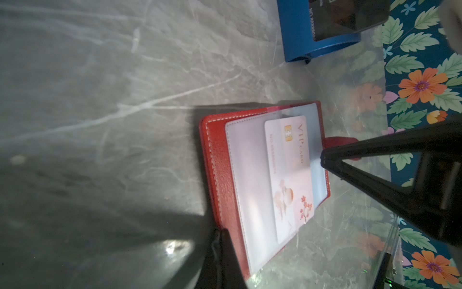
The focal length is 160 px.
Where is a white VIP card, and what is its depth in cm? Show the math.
Pixel: (284, 130)
Opposite edges: (284, 118), (297, 231)
Size in pixels = sqrt((297 - 284)**2 + (231 - 118)**2) = 114 px
Real size ~ 8.9 cm
Distance = focal length * real size / size in pixels = 160 * 8.9 / 114 = 12.5 cm
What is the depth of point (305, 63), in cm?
16.9
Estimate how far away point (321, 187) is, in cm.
16.4
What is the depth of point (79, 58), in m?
0.06
